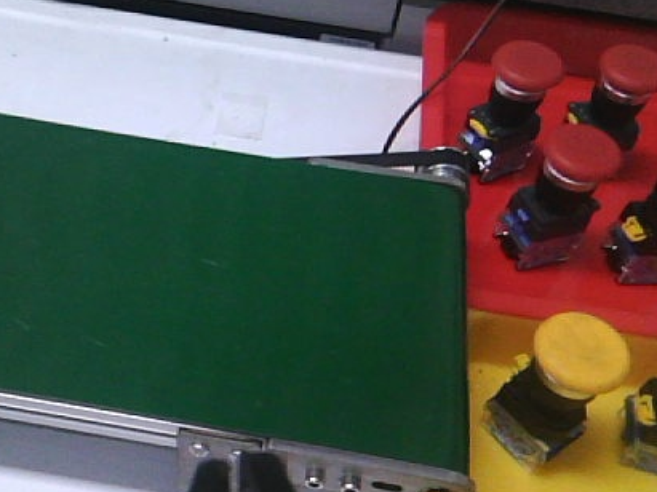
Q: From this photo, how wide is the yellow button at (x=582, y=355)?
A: Around 3.6cm across.
